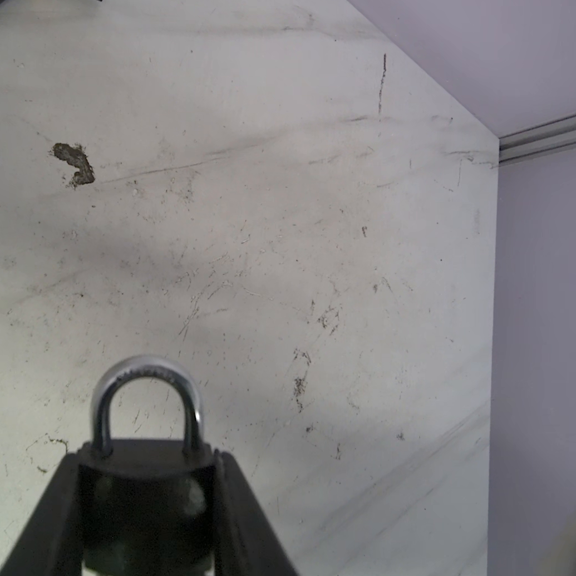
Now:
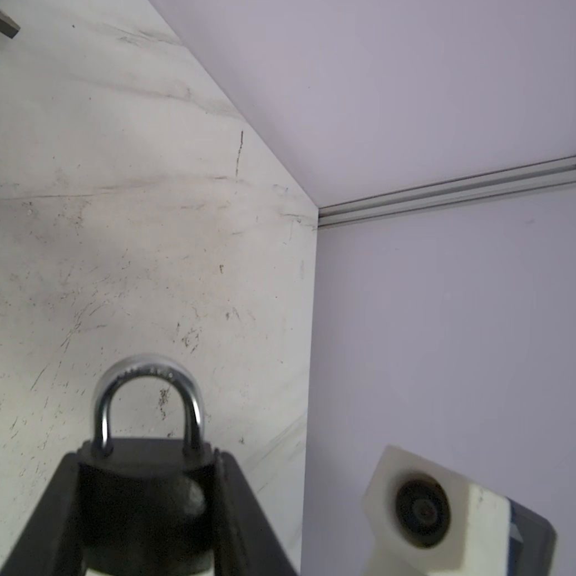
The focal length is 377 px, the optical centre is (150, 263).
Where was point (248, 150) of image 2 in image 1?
[394, 77]
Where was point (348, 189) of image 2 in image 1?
[551, 104]
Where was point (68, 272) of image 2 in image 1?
[181, 253]
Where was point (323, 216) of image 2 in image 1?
[506, 147]
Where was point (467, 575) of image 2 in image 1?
out of view
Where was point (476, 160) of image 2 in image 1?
out of view
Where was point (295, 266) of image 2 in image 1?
[467, 218]
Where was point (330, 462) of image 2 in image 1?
[527, 465]
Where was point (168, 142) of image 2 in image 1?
[288, 85]
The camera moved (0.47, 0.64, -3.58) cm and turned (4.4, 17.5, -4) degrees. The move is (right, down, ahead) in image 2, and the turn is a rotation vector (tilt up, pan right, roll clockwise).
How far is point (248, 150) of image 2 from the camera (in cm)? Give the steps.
Same point in image 1: (394, 77)
Lens distortion: small, but non-square pixels can throw off triangulation
Estimated depth ≈ 54.3 cm
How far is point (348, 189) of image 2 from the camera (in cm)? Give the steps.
Same point in image 1: (551, 104)
Lens distortion: small, but non-square pixels can throw off triangulation
Estimated depth ≈ 67.8 cm
